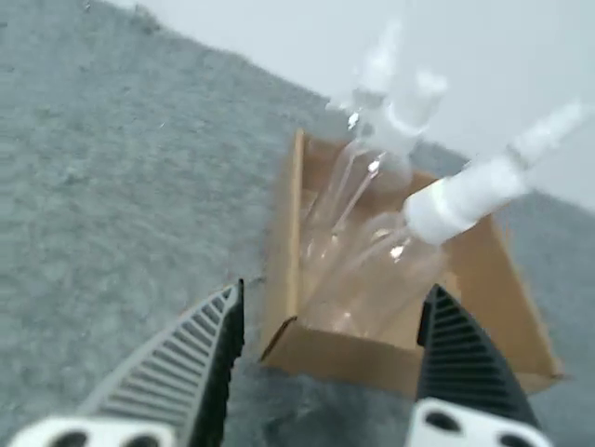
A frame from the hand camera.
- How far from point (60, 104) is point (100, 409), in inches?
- 10.1 inches
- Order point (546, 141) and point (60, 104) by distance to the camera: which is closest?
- Point (546, 141)
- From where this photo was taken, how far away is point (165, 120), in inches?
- 11.5 inches
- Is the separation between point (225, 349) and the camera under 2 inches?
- No
